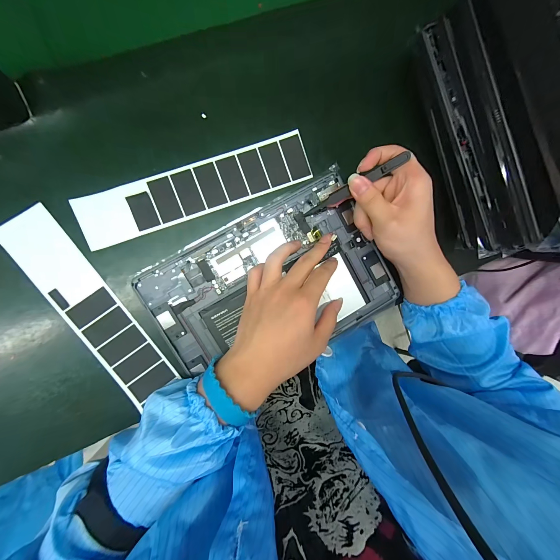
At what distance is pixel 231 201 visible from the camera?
0.959ft

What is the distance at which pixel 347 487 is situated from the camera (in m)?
0.179

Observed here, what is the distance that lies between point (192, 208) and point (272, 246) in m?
0.104

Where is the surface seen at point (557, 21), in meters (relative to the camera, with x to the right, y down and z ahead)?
(0.199, -0.185, 0.176)

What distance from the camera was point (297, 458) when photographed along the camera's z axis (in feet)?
0.758

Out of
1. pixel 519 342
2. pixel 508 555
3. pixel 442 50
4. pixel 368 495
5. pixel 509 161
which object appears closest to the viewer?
pixel 508 555

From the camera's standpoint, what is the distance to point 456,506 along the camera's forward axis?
126mm

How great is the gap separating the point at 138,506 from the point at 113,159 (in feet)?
1.103

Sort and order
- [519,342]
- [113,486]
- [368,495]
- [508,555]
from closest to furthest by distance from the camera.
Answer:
1. [508,555]
2. [368,495]
3. [113,486]
4. [519,342]

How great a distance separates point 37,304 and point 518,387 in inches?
21.15

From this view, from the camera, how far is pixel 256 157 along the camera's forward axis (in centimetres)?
29.5

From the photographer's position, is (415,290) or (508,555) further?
(415,290)

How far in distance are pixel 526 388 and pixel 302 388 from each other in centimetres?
24.4

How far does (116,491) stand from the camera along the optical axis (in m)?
0.197

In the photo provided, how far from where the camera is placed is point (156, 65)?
27.4 centimetres

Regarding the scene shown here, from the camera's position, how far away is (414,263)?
10.11 inches

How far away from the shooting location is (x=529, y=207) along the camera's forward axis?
231 mm

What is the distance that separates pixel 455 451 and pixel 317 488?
106 millimetres

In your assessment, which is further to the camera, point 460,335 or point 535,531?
point 460,335

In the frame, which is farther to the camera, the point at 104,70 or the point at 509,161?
the point at 104,70

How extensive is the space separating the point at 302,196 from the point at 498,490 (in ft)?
0.918

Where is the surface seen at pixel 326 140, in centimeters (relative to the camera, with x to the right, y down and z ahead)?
(5.9, -17.4, 30.7)

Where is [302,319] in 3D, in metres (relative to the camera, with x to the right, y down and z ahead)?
(0.020, 0.035, 0.216)
